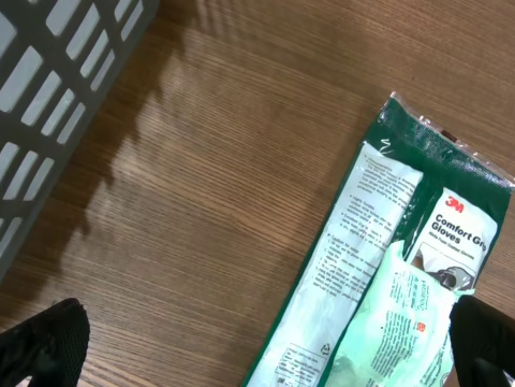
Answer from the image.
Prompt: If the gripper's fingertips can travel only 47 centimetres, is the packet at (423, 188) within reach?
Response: yes

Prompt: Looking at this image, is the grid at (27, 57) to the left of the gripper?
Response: yes

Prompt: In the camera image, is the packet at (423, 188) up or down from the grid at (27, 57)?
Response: down

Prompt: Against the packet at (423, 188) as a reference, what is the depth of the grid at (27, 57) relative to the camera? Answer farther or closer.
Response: closer

